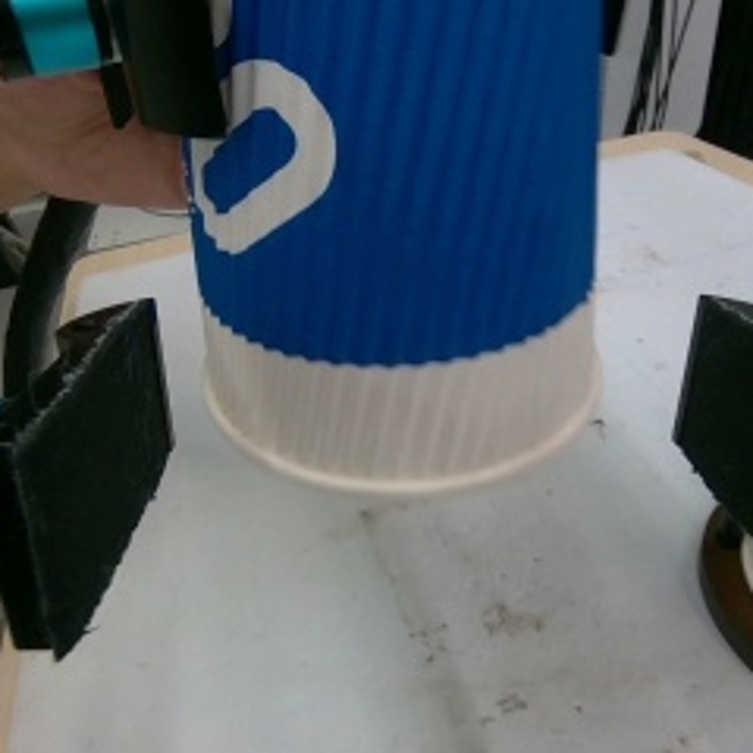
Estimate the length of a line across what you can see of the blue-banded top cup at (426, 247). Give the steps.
True span ≈ 5.7 cm
Endpoints: (196, 247), (591, 247)
Span in pixels = 591 − 196 = 395 px
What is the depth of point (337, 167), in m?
0.080
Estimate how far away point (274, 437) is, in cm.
10.3
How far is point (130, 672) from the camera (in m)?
0.243
